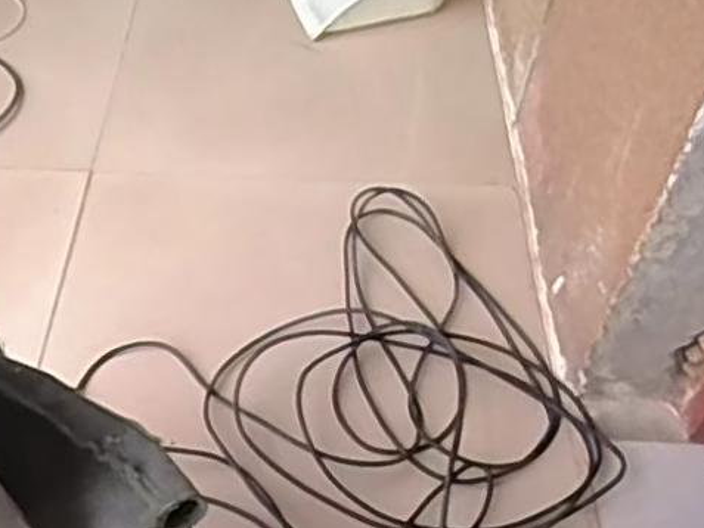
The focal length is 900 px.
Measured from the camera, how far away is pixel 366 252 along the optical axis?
3.715 feet

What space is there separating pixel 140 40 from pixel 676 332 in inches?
35.45

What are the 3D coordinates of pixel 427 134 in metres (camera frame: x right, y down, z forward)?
(0.110, -0.191, 1.395)

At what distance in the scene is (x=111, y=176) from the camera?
1.21 m

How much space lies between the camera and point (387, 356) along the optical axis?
1.03 meters

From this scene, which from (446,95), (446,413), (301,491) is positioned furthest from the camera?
(446,95)

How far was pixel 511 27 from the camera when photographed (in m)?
1.40

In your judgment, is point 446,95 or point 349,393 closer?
point 349,393

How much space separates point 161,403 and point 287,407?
14.1cm

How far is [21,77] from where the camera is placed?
4.350 ft

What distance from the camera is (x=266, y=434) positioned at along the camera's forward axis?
93.0 centimetres

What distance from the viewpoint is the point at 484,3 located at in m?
1.57

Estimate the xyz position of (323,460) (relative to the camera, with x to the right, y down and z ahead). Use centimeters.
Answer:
(-2.9, 20.4, 91.4)

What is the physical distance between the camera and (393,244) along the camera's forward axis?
1.13 meters

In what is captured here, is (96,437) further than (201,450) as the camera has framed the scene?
No

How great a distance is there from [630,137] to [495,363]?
0.29 meters

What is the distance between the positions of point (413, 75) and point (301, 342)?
2.087 feet

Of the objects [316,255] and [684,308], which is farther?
[316,255]

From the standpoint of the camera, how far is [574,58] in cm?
110.5

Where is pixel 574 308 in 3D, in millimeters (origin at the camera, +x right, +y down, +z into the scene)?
(244, 52, 1016)

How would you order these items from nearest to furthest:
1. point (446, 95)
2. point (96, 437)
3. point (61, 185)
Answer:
point (96, 437) → point (61, 185) → point (446, 95)

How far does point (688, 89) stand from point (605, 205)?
0.18 meters

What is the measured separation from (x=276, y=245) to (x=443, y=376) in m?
0.31
